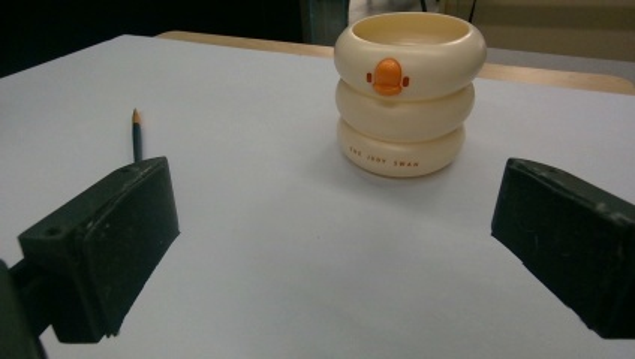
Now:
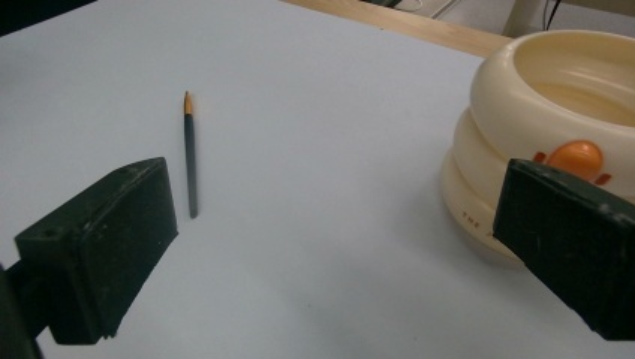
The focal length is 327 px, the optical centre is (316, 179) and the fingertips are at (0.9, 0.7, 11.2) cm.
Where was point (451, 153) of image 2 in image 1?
[340, 118]
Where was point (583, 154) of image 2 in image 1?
[391, 67]
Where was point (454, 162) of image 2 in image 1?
[341, 118]
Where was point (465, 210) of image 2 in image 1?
[350, 145]
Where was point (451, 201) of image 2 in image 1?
[343, 145]
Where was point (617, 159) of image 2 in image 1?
[411, 66]
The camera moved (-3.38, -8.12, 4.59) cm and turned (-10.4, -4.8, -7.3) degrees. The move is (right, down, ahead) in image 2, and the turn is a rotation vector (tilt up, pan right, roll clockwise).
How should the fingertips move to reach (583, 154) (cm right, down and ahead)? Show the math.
Match in image 1: (391, 67)
Lens distortion: small
Without the rotation = (391, 67) rotated by (10.4, 4.8, 7.3) degrees = (447, 5)
Shift in y = 5 - 154 = -149 px
Pixels from centre = 5 - 179 = -174 px
Depth = (focal length · move down - pixels from centre · move ahead) / shift = (327 · (-8.12) - (-174) · 4.59) / (-149) = (-2655.24 - (-798.66)) / (-149) = -1856.58 / (-149) = 12.5 cm
Right of the camera = (x - centre x) · depth / focal length = (583 - 316) · 12.5 / 327 = 10.2 cm
Down from the camera = (y - centre y) · depth / focal length = (154 - 179) · 12.5 / 327 = -1.0 cm
From the fingertips = (right, down, depth) - fingertips = (10.2, -1.0, 12.5) - (0.9, 0.7, 11.2) = (9.3, -1.7, 1.3) cm
If I closed now, would that point be between the fingertips? no
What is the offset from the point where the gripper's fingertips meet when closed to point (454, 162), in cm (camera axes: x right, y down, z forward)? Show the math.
Match in image 1: (341, 118)
Lens distortion: small
Without the rotation = (341, 118) rotated by (10.4, 4.8, 7.3) degrees = (383, 59)
Shift in y = 59 - 162 = -103 px
Pixels from centre = 59 - 179 = -120 px
Depth = (focal length · move down - pixels from centre · move ahead) / shift = (327 · (-8.12) - (-120) · 4.59) / (-103) = (-2655.24 - (-550.8)) / (-103) = -2104.44 / (-103) = 20.4 cm
Right of the camera = (x - centre x) · depth / focal length = (454 - 316) · 20.4 / 327 = 8.6 cm
Down from the camera = (y - centre y) · depth / focal length = (162 - 179) · 20.4 / 327 = -1.1 cm
From the fingertips = (right, down, depth) - fingertips = (8.6, -1.1, 20.4) - (0.9, 0.7, 11.2) = (7.7, -1.8, 9.2) cm
If I closed now, would that point be between the fingertips? no
